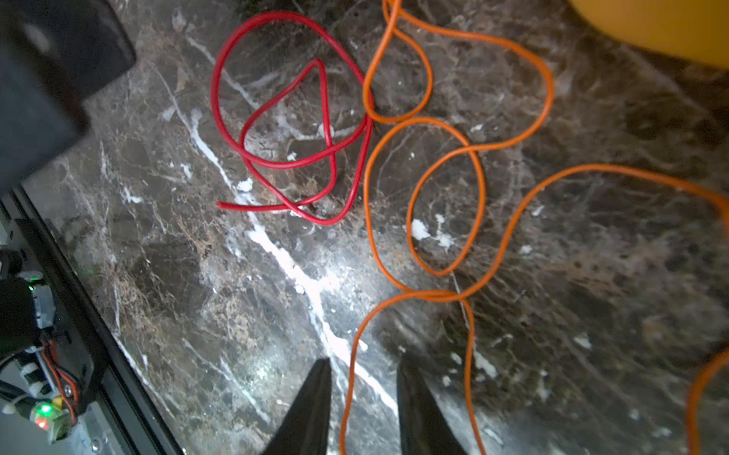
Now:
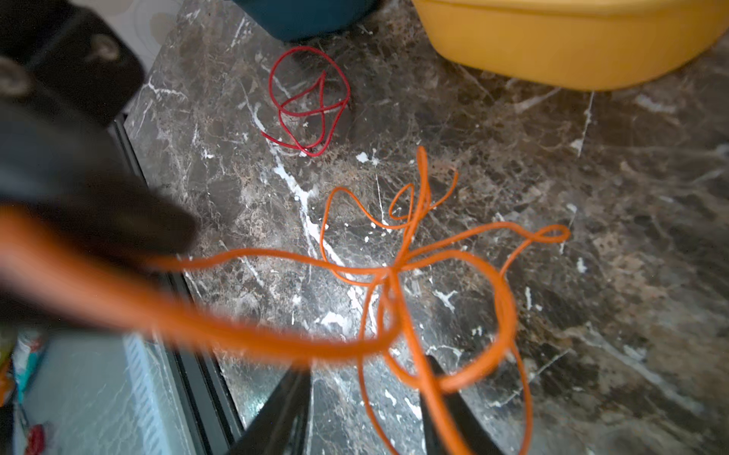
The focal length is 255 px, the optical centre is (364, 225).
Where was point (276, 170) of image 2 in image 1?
[252, 235]
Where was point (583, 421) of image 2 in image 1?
out of view
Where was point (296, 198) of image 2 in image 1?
[299, 289]
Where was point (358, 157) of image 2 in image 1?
[407, 228]
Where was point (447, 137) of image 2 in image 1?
[605, 206]
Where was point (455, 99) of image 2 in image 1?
[618, 126]
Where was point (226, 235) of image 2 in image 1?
[192, 332]
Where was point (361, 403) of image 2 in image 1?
out of view
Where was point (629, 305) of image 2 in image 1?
out of view
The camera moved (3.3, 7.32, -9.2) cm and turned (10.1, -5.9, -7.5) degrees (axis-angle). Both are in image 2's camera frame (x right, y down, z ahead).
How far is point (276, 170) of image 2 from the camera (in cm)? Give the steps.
Match in image 1: (252, 235)
Lens distortion: small
Corrected for the turn = (252, 235) rotated by (-10.1, 5.9, 7.5) degrees = (277, 267)
Shift in y = 267 - 170 = 97 px
Pixels from centre = 267 - 225 = 42 px
Depth = (focal length * move down - pixels from centre * move ahead) / shift = (255 * 7.32 - 42 * (-9.2)) / 97 = (1866.6 - (-386.4)) / 97 = 2253 / 97 = 23.2 cm
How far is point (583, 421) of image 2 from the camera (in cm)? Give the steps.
Match in image 1: out of view, so can't triangulate
Depth by eye ≈ 11.3 cm
